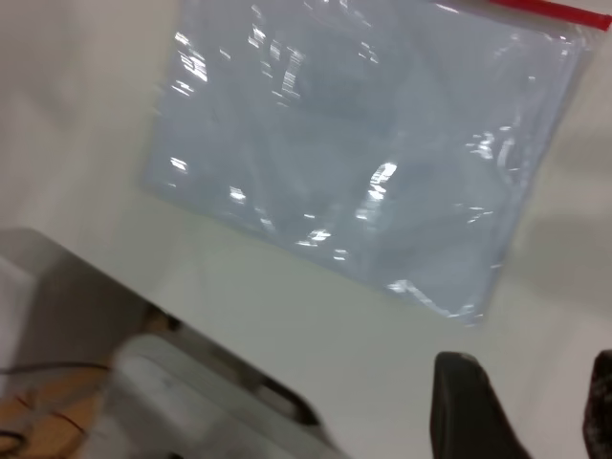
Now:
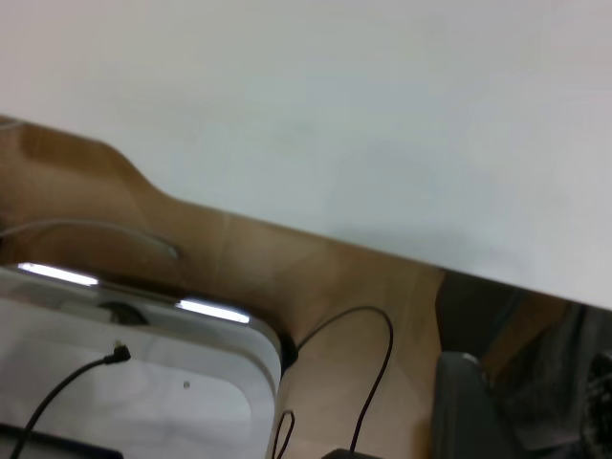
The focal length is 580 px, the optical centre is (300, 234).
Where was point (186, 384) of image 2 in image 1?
out of view
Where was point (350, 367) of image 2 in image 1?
out of view
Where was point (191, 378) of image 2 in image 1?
out of view
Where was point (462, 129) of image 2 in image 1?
out of view
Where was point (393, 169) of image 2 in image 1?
out of view
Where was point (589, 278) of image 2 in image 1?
out of view
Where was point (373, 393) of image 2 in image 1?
out of view
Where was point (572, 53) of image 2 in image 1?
out of view
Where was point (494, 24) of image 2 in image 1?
out of view
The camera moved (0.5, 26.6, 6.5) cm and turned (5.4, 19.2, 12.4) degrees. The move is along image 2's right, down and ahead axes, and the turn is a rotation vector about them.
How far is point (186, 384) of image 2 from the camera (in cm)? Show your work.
Match in image 1: out of view, so can't triangulate
Depth by eye ≈ 69.7 cm
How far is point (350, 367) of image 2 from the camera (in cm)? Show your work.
Match in image 1: out of view, so can't triangulate
Depth by eye ≈ 105.4 cm
